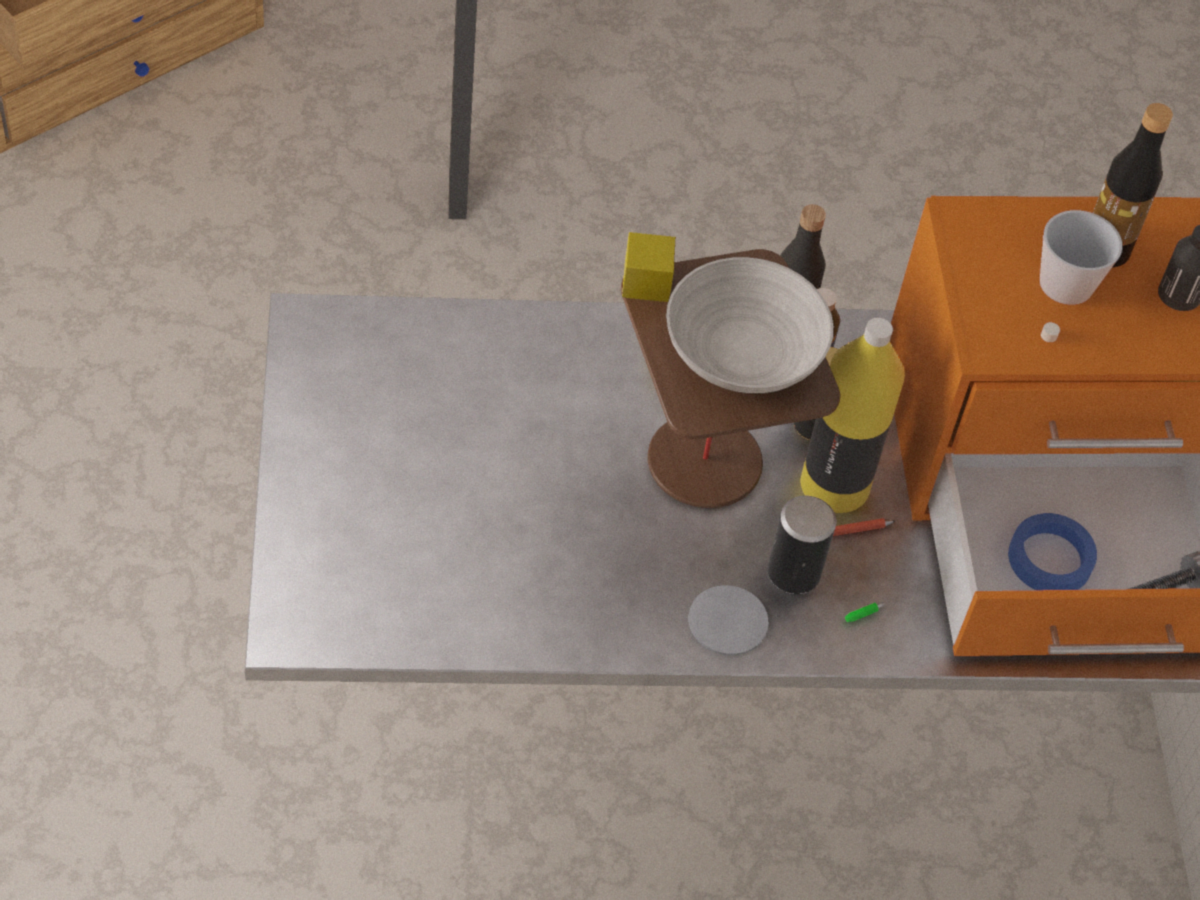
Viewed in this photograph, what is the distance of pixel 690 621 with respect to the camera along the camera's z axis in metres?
2.731

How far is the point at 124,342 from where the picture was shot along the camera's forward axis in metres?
4.031

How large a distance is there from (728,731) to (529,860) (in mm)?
395

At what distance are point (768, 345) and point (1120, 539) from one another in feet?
1.747

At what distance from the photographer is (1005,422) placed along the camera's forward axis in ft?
8.771

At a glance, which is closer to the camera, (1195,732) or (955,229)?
(955,229)

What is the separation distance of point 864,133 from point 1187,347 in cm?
189.1

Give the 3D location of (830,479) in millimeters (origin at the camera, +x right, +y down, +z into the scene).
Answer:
(282, 36, 2797)

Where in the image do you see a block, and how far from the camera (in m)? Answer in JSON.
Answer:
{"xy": [649, 267], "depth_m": 2.662}

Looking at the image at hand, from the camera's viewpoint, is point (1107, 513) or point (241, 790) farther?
point (241, 790)

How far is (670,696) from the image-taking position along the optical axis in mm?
3697

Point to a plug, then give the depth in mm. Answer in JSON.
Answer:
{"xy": [863, 611], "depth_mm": 2751}

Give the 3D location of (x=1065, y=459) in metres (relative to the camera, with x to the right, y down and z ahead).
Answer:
(0.587, 0.012, 2.886)

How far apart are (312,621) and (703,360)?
1.813ft

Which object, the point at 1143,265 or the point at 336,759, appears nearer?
the point at 1143,265

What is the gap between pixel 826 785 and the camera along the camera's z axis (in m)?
3.624

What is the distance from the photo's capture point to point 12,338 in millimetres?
4016

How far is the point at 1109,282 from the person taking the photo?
8.903 feet

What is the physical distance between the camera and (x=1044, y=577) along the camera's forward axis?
2768 mm
